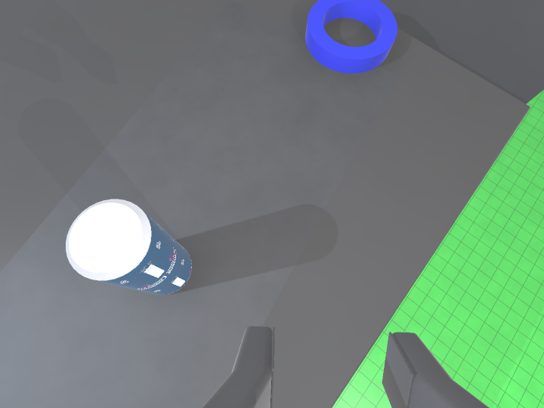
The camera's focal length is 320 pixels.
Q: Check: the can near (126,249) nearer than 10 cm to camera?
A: no
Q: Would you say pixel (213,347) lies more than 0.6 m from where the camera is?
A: no
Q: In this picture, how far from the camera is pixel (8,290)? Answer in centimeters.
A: 31.8 cm
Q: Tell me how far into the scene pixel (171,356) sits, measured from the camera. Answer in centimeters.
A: 30.2 cm
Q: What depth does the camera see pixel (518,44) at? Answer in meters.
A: 0.435 m
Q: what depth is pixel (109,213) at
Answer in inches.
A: 8.2 in
